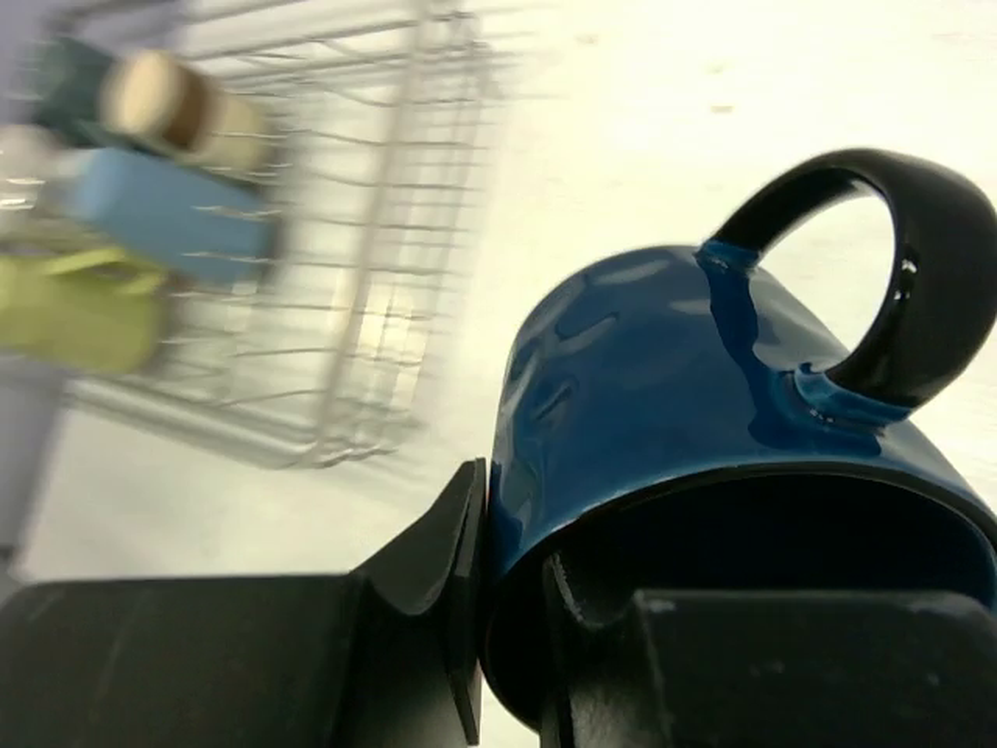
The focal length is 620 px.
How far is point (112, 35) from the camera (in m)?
0.600
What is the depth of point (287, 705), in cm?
3.0
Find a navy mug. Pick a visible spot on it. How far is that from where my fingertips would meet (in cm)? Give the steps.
Where the fingertips would meet: pixel (505, 457), depth ≈ 14.9 cm
Navy mug: pixel (690, 435), depth ≈ 9.0 cm
Ahead = object depth − fingertip depth = 9.0 − 14.9 = -5.9 cm
Right of the fingertips ≈ 2.8 cm
Down from the fingertips ≈ -1.0 cm
Total distance = √(ahead² + right² + down²) = √((-5.9)² + 2.8² + (-1.0)²) = 6.6 cm
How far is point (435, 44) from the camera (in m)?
0.455
